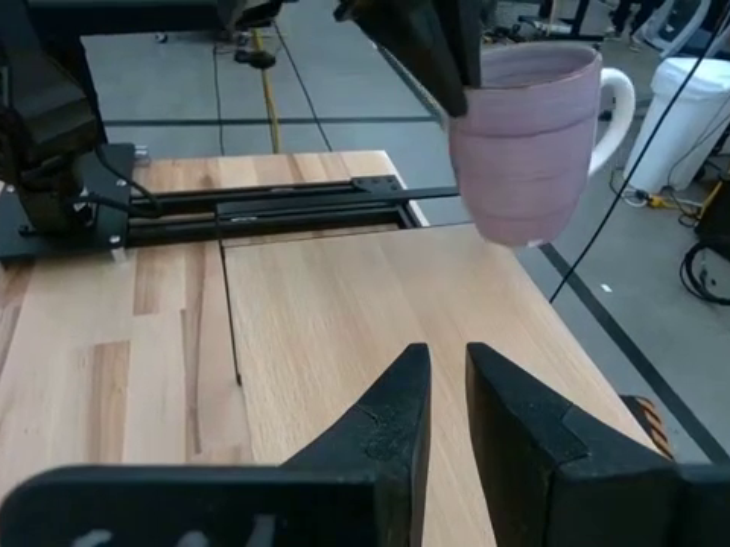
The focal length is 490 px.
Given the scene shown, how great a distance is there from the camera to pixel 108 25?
747mm

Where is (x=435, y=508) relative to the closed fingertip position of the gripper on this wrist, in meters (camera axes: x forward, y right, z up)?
(0.102, 0.011, -0.083)

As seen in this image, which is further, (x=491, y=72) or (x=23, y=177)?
(x=23, y=177)

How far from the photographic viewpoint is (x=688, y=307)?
1.760 metres

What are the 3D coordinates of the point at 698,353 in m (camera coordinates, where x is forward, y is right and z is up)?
(1.592, 1.148, -0.275)

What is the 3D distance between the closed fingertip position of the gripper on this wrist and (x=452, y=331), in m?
0.186

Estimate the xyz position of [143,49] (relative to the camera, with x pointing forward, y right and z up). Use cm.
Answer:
(316.2, -135.8, 138.7)

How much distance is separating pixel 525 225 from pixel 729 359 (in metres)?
1.789

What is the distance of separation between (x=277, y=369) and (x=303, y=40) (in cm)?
383.3

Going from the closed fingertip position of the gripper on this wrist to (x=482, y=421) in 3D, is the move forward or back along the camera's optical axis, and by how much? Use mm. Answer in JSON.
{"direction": "back", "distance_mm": 19}

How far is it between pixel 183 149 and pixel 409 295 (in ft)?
7.390

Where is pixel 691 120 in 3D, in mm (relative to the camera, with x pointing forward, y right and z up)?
(2044, 1436, 673)

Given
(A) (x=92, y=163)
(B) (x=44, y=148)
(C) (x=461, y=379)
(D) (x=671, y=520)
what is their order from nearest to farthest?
(D) (x=671, y=520) < (C) (x=461, y=379) < (B) (x=44, y=148) < (A) (x=92, y=163)

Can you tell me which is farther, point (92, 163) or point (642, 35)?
point (642, 35)

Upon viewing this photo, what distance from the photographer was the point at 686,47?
2.541 m

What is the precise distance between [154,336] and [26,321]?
0.111 m

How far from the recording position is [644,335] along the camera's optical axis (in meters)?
1.646

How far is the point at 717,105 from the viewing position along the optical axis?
1990 mm

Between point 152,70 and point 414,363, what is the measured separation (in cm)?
331.7

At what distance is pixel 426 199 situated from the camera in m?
0.631

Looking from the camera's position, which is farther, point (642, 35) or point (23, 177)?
point (642, 35)

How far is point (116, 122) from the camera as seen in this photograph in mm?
2441

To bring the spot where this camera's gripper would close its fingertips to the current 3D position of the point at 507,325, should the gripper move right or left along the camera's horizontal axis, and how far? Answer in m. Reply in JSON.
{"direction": "right", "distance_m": 0.068}

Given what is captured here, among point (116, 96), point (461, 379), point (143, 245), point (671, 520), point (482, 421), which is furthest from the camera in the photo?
point (116, 96)

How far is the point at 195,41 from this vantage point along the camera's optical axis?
3.342 meters

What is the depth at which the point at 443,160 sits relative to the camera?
2484 mm

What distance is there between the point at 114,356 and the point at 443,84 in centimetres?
35.8
